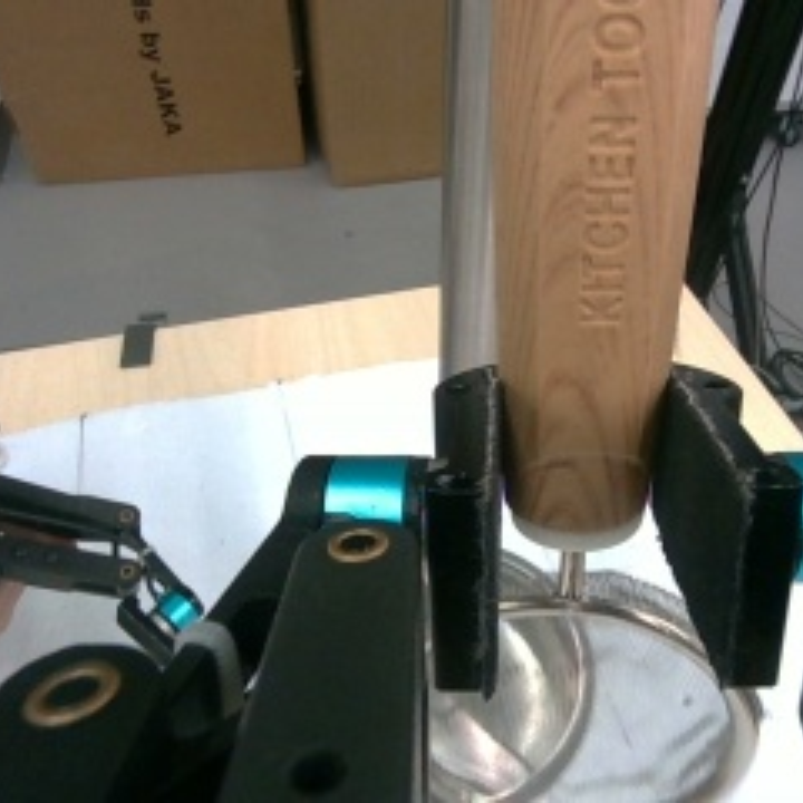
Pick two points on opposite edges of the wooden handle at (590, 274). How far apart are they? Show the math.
Real span ≈ 2.3 cm
Edge pixels: (500, 274), (680, 274)
Span in the image = 680 - 500 = 180 px
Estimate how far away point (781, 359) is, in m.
1.609
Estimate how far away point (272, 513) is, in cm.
42.8
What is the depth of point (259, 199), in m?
1.757
